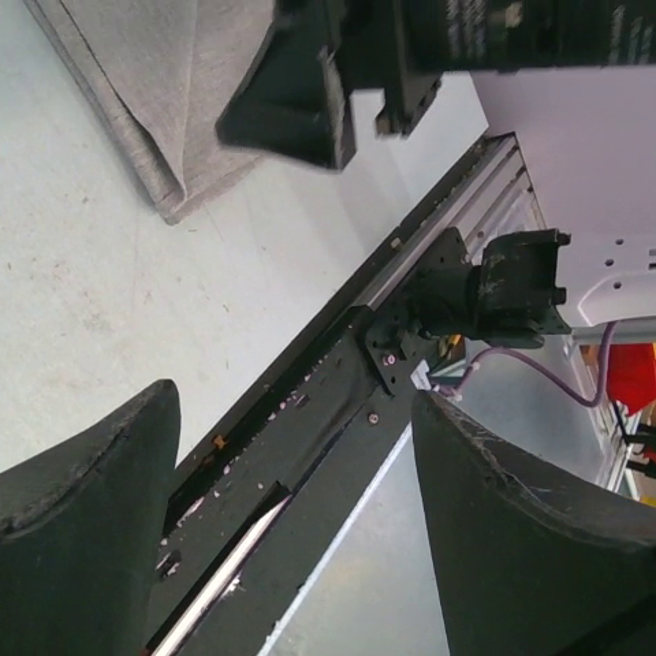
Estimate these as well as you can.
Which side would I find the cloth at (x=155, y=53) on relative to my fingers, left or right? Answer: Easy: left.
What is the depth gap between the gripper fingertips and the cloth at (x=155, y=53), along the approach direction only? Roughly is fine. Answer: The cloth at (x=155, y=53): 30 centimeters.
